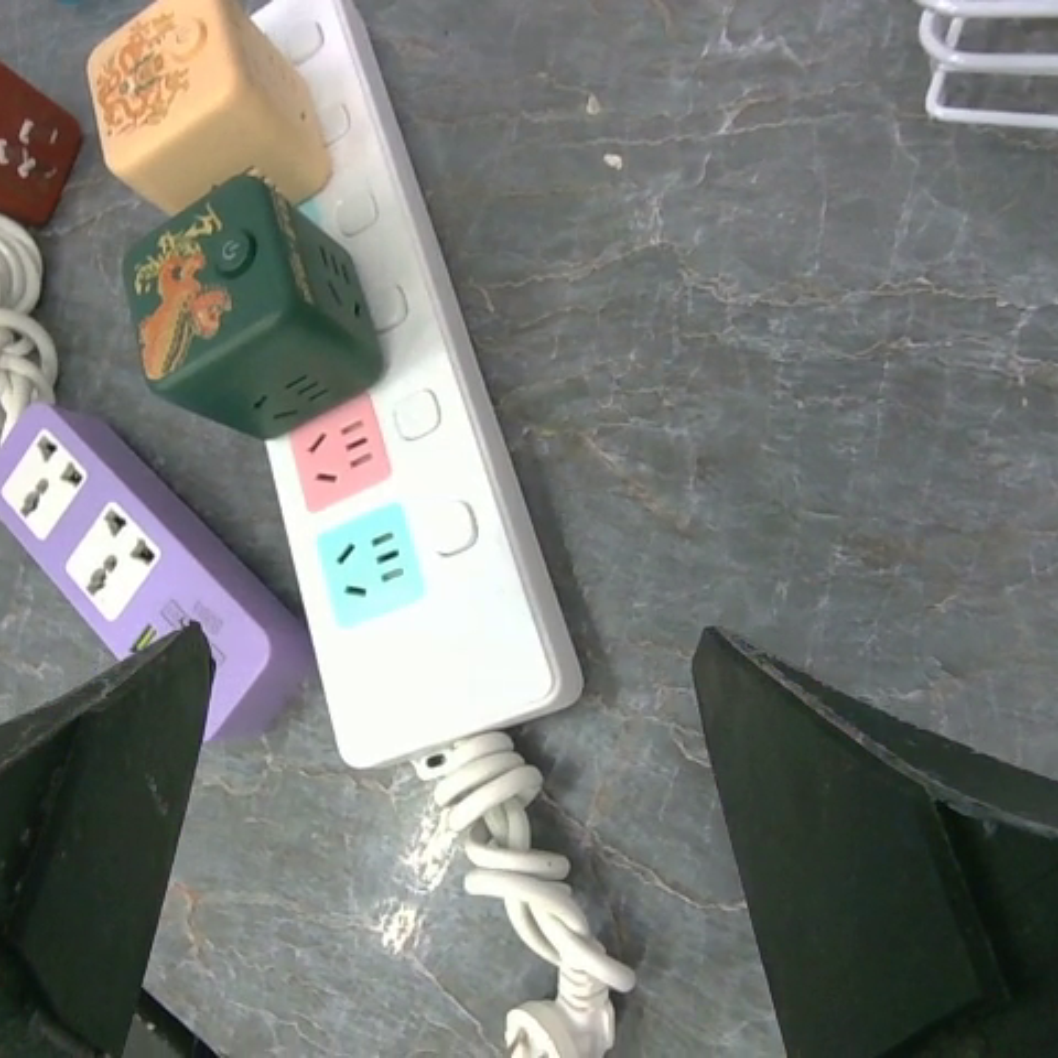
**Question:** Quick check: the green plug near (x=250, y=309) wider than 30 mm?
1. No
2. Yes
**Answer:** 2. Yes

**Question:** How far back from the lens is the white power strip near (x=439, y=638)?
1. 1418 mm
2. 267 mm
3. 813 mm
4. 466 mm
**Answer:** 2. 267 mm

